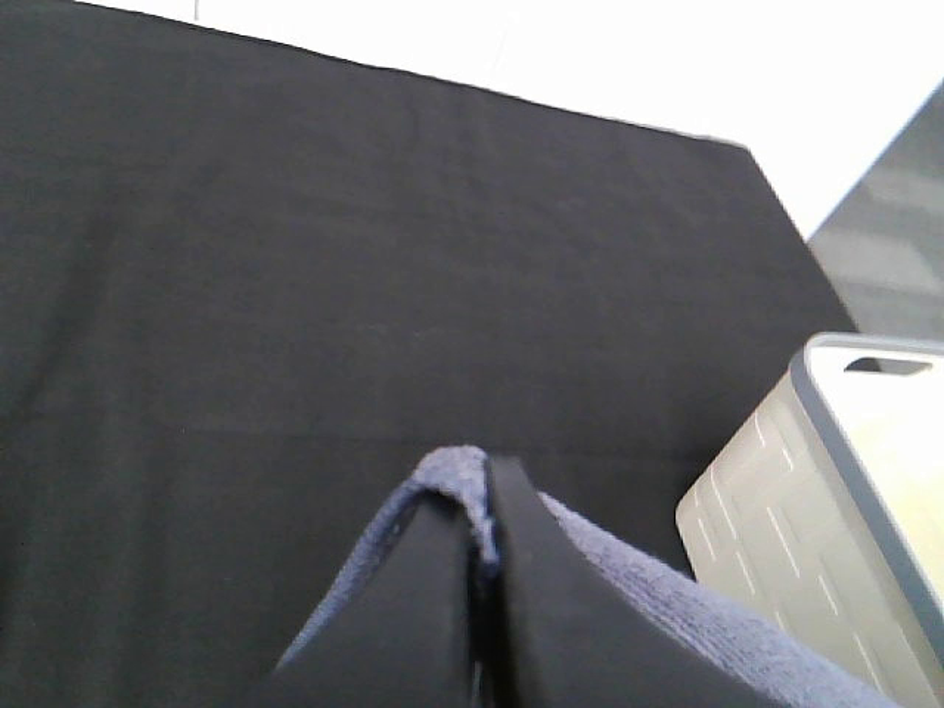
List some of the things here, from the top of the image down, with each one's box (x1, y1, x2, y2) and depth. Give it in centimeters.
1. black tablecloth: [0, 1, 851, 708]; 66.7 cm
2. white plastic basket: [677, 335, 944, 708]; 48.5 cm

